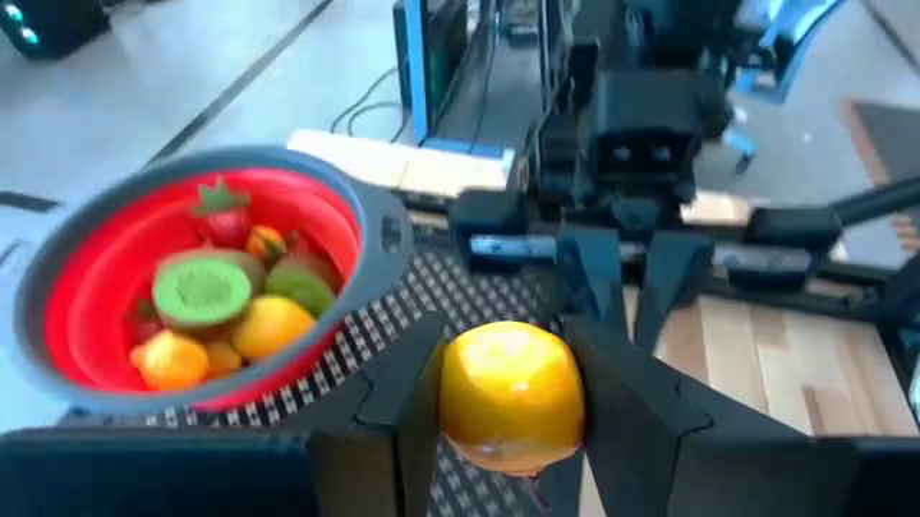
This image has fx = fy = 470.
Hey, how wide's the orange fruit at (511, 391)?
0.027m
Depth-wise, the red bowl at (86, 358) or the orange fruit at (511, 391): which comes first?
the orange fruit
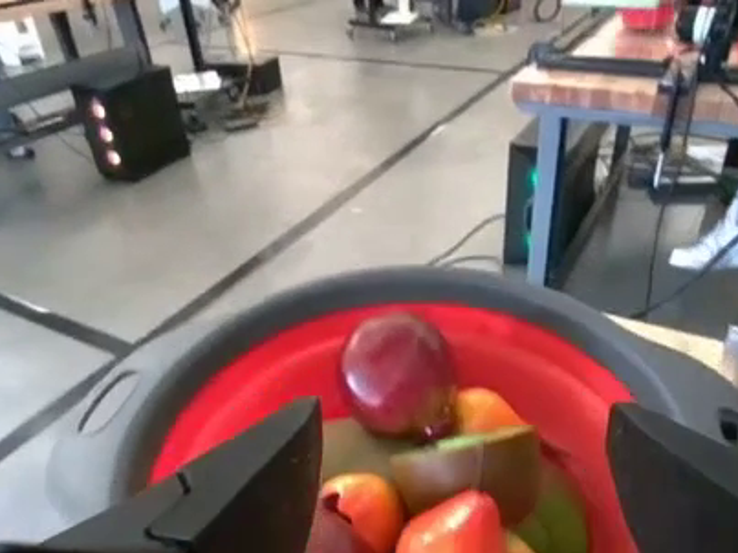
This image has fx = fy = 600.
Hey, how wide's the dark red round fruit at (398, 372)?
0.042m
